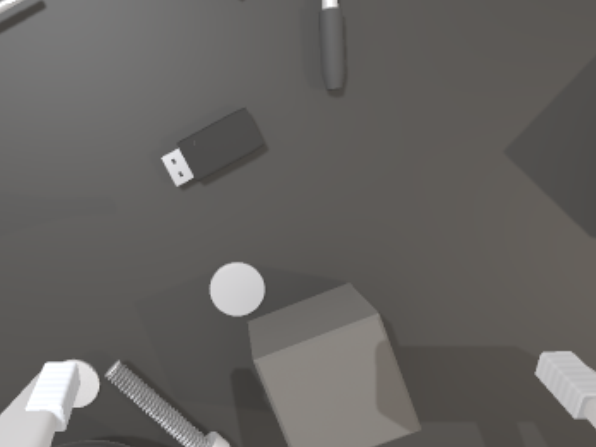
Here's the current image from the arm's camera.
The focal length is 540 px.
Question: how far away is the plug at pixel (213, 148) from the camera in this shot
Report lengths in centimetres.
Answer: 22.6 centimetres.

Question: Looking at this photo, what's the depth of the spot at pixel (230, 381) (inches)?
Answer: 9.8 inches.

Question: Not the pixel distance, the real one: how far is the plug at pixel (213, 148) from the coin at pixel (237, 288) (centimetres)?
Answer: 6.4 centimetres.

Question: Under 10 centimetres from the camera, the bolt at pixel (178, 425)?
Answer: No.

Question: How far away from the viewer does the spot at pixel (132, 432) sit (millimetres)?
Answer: 245 millimetres.

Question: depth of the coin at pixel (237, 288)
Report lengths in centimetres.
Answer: 24.1 centimetres.

